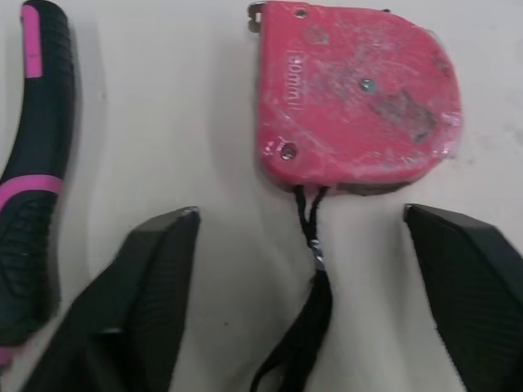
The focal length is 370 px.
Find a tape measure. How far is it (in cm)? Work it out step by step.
Position in the image: (353, 95)
Edge pixels: (258, 96), (457, 88)
Size in pixels = √((457 - 258)² + (96 - 88)²) = 199 px
Physical size ≈ 6.1 cm
Distance = focal length × physical size / size in pixels = 370 × 6.1 / 199 = 11.3 cm
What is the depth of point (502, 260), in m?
0.07
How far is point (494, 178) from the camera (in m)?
0.12
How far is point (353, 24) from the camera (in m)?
0.11
